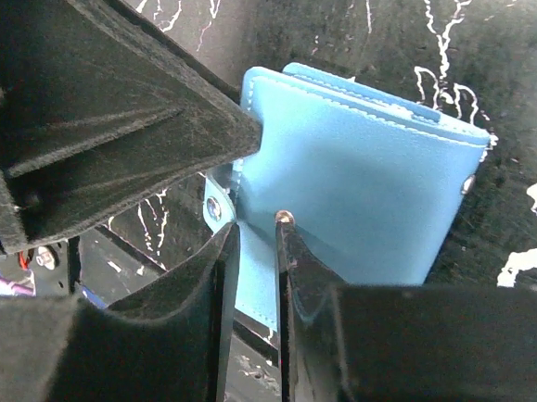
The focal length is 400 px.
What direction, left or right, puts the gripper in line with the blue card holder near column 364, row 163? right
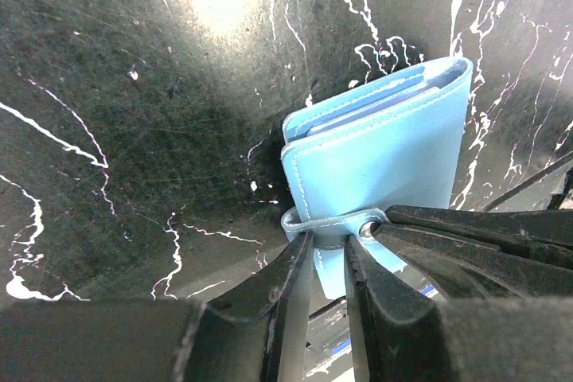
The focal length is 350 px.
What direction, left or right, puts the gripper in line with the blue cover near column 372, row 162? right
